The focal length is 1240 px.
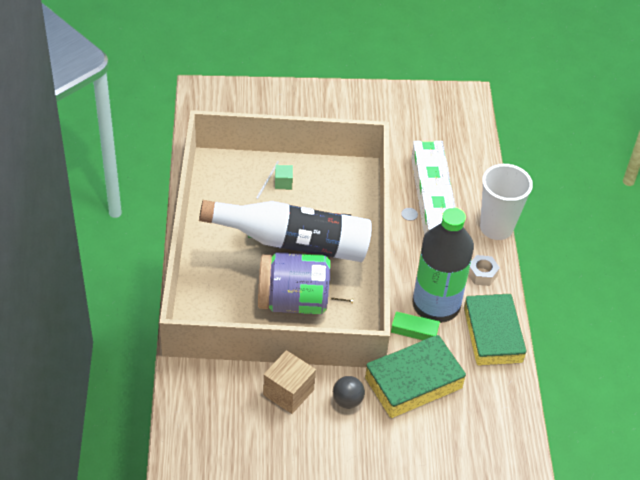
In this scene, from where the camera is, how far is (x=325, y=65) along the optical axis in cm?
321.0

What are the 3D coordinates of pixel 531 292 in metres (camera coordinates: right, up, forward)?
(0.470, -0.117, 2.754)

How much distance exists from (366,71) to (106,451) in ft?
4.149

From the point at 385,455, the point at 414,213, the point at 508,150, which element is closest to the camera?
the point at 385,455

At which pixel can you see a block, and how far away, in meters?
(283,177), 1.852 meters

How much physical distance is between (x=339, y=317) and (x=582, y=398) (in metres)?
1.026

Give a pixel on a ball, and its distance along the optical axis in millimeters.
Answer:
(348, 392), 1598 millimeters

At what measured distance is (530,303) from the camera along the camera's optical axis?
2734 millimetres

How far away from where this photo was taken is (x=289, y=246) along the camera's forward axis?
5.534 ft

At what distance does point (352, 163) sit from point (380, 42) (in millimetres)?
1428

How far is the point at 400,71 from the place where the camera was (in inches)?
126.36

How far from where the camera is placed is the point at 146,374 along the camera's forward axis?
2.563 meters

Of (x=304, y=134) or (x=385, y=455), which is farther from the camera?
(x=304, y=134)

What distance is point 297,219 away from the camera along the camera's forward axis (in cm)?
167.4

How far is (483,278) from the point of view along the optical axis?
1.762 m

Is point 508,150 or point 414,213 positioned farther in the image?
point 508,150

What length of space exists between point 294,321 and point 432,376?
0.697ft

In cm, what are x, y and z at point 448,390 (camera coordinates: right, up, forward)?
(17.0, -19.9, 164.0)

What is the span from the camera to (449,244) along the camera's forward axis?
5.313 ft
